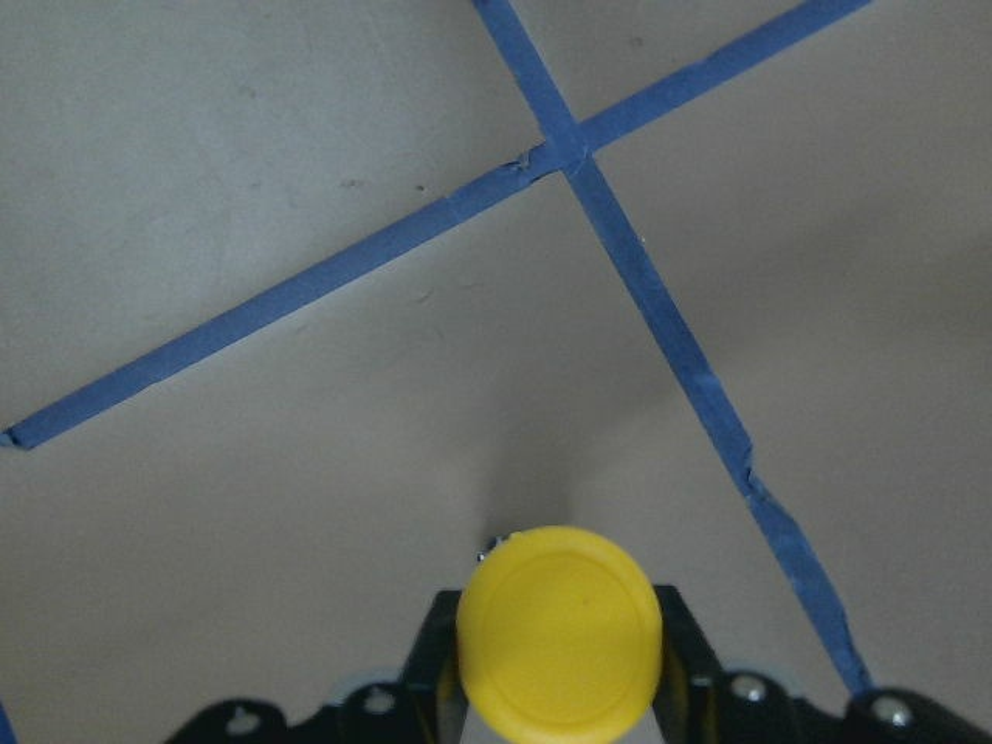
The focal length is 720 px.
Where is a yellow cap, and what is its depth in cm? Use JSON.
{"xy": [560, 613], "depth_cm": 14.0}
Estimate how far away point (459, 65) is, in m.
0.227
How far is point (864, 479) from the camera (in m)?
0.205
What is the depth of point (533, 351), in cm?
21.7
